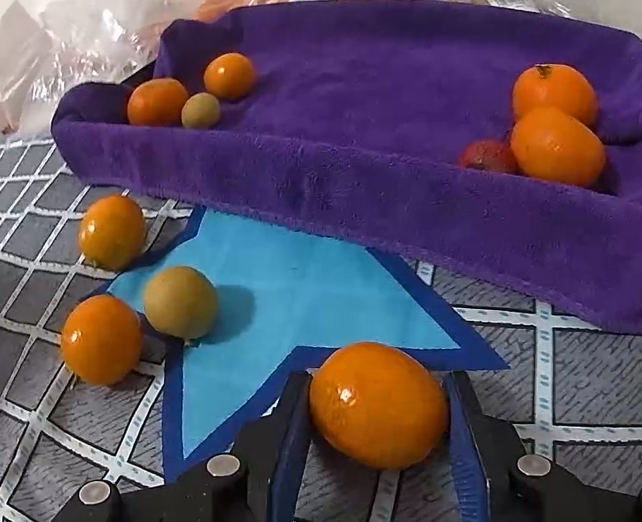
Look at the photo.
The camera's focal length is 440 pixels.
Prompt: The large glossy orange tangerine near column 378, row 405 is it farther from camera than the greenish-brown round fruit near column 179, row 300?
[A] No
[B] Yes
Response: A

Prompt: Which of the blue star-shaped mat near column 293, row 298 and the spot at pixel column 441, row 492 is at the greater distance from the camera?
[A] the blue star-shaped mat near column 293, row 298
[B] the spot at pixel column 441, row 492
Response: A

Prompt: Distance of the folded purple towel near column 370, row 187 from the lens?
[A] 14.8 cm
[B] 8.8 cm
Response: A

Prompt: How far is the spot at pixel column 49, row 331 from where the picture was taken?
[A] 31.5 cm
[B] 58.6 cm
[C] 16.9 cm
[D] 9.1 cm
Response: C

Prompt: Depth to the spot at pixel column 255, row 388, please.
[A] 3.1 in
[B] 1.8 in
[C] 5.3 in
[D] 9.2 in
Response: C

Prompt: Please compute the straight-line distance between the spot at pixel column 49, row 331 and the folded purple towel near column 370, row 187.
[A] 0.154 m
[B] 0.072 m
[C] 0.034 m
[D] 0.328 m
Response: A

